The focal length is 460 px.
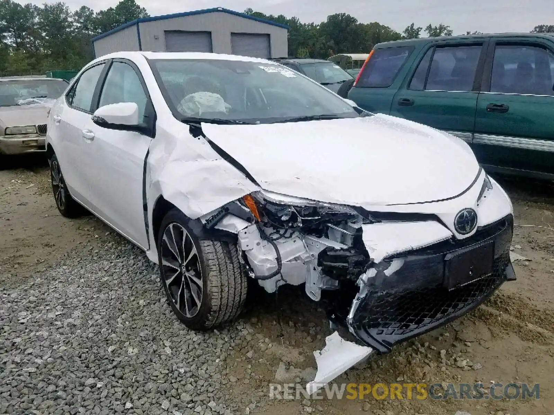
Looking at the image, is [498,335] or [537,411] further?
[498,335]

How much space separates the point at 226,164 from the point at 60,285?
72.6 inches

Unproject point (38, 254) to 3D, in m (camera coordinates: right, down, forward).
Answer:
(-2.06, 0.41, 3.94)

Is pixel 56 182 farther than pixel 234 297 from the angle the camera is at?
Yes

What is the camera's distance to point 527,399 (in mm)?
2102

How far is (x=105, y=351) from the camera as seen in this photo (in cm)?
252

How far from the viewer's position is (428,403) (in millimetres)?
2102

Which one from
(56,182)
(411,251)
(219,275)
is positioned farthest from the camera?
(56,182)

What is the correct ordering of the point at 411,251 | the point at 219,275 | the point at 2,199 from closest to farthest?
the point at 411,251, the point at 219,275, the point at 2,199

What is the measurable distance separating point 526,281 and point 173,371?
7.93 feet

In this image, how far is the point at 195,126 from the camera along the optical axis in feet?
8.45

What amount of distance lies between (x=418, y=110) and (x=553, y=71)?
1280mm

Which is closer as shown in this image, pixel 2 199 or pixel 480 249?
pixel 480 249

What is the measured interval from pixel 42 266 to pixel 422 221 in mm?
3045

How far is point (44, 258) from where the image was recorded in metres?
3.83

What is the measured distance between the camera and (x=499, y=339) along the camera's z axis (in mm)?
2510

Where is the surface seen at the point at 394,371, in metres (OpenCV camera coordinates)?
(0.59, 0.83, 2.29)

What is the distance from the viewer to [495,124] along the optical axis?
448 centimetres

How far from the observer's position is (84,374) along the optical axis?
233cm

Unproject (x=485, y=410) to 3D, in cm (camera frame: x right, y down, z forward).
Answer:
(94, 91, 205)

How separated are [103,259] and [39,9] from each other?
79.3m

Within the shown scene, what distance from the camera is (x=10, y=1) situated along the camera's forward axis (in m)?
65.3

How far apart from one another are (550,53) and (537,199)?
1.47 meters
